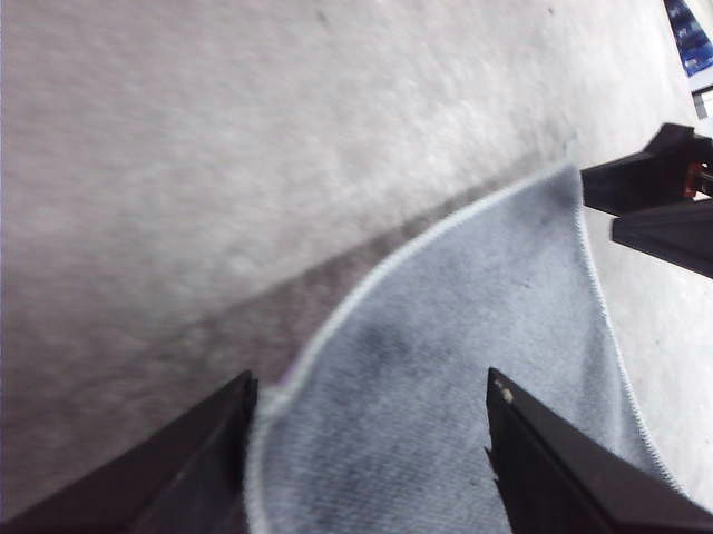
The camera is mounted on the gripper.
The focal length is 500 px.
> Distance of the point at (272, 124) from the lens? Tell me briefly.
The camera is separated from the point at (272, 124) by 15.6 cm.
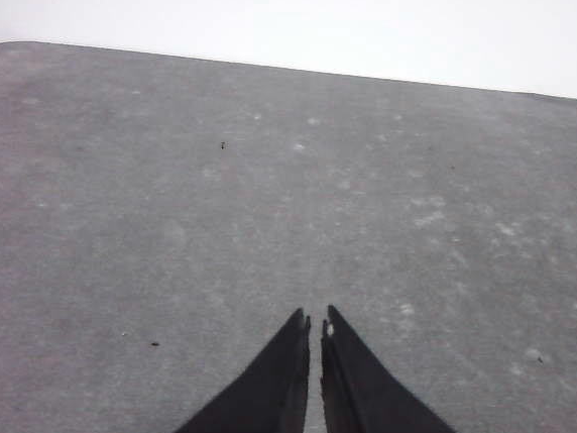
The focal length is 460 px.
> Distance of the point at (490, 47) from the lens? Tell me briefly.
The camera is separated from the point at (490, 47) by 68.0 cm.
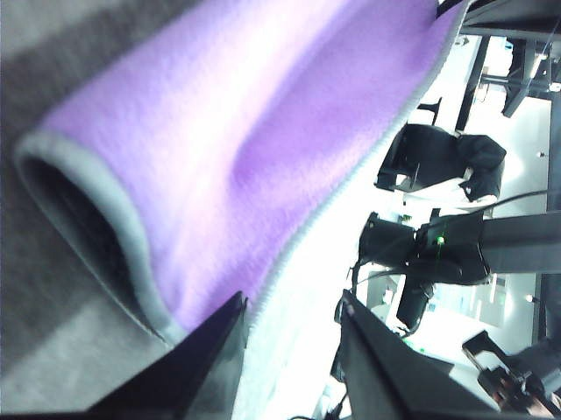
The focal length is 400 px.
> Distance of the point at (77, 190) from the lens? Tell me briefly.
The camera is separated from the point at (77, 190) by 9.2 cm.
